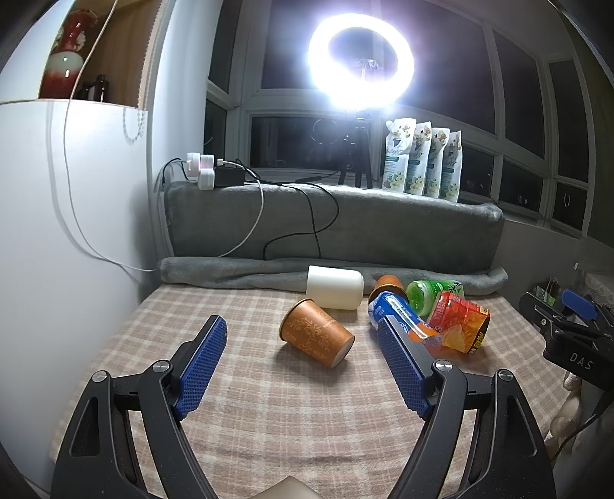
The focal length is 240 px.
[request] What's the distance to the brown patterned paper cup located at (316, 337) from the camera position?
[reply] 11.1 inches
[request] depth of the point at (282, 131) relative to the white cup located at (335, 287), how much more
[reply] 29.0 inches
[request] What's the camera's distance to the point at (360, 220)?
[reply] 18.4 inches
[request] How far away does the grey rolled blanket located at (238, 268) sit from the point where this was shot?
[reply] 18.2 inches
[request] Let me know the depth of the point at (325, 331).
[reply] 11.2 inches
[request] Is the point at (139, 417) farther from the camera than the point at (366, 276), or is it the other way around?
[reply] the point at (366, 276)
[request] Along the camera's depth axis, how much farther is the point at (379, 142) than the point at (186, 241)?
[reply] 23.5 inches
